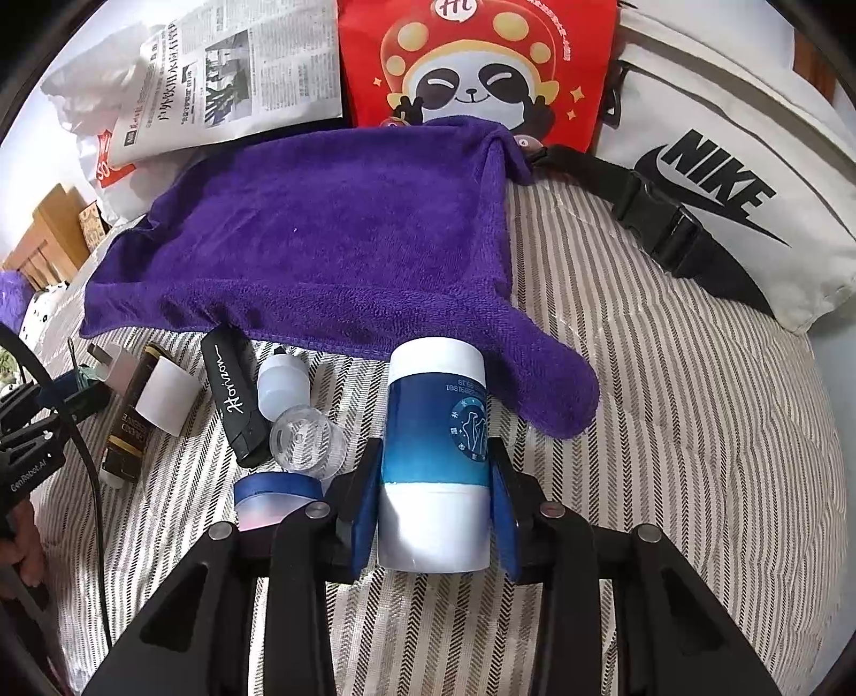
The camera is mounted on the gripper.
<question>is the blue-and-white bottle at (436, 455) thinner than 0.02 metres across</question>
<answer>no</answer>
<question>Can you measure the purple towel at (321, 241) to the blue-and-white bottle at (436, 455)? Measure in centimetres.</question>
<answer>16.2</answer>
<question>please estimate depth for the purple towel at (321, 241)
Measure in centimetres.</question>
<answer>19.2</answer>
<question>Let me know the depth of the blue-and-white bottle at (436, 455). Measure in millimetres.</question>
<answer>91</answer>
